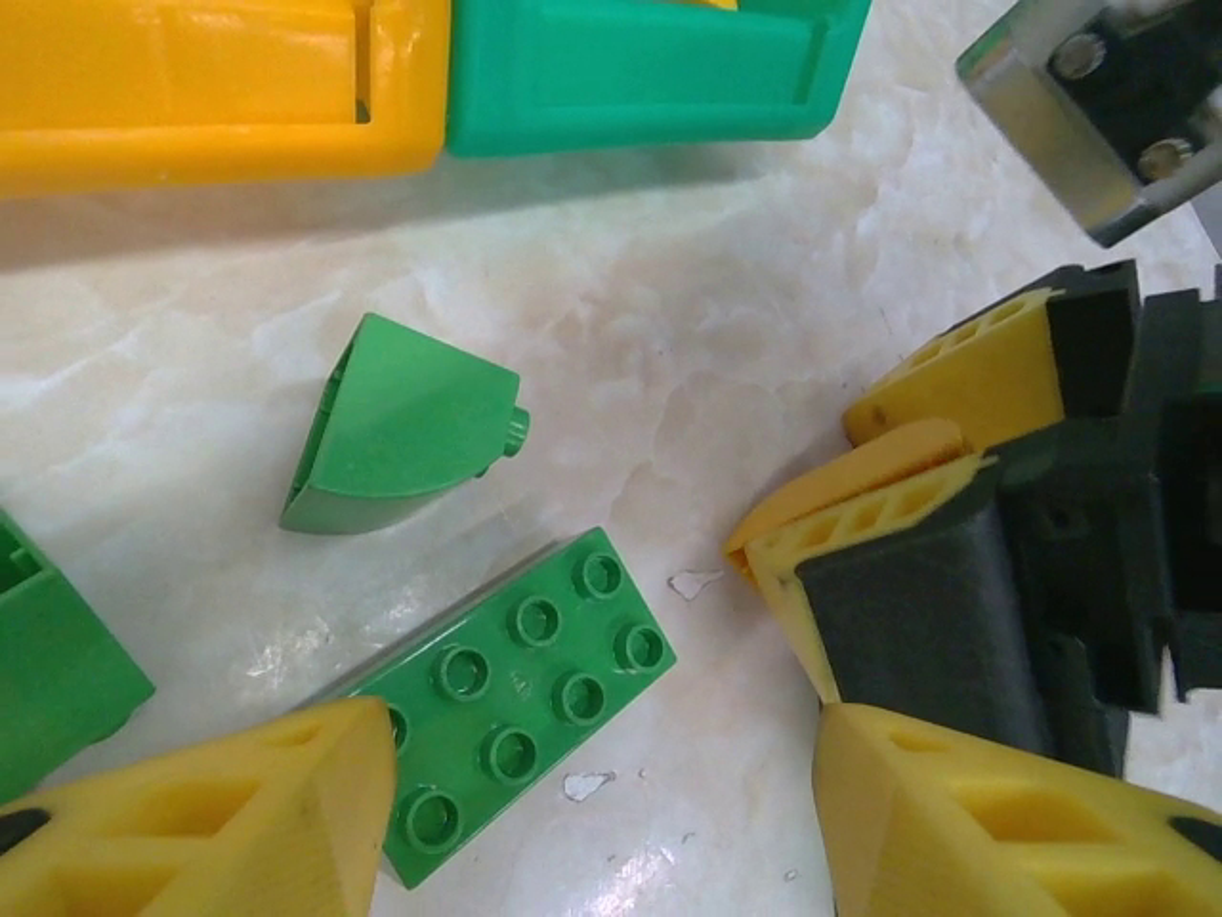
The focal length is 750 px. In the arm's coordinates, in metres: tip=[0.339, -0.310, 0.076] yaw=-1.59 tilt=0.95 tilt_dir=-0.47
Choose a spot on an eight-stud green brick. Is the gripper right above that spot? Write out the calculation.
Eight-stud green brick: at (518, 698)
Where the gripper would land: (482, 740)
Offset right in the picture ≈ 0.007 m
Offset up in the picture ≈ 0.007 m
Picture right, in the arm's axes = (cos(yaw), sin(yaw)) = (cos(-1.59), sin(-1.59)) = (-0.019, -1.000)
Picture up, in the arm's axes = (-sin(yaw), cos(yaw)) = (1.000, -0.019)
Move = offset right × picture right + offset up × picture up = 0.007 × (-0.019, -1.000) + 0.007 × (1.000, -0.019) = (0.007, -0.007) m
Goal = tip + move = (0.339, -0.310) + (0.007, -0.007) = (0.346, -0.317) m
Length of the move = √(0.007² + (-0.007)²) = 0.010 m
Lined up (within 0.02 m)? 0.010 < 0.02, so yes
